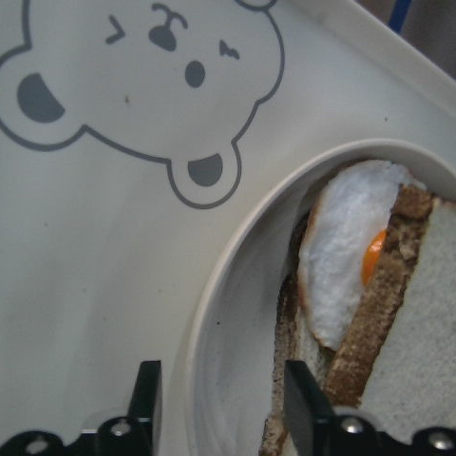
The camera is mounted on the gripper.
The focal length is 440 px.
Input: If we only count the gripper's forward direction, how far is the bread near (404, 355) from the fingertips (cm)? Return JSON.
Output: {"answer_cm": 4.2}
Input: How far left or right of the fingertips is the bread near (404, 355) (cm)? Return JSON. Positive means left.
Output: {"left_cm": -8.8}
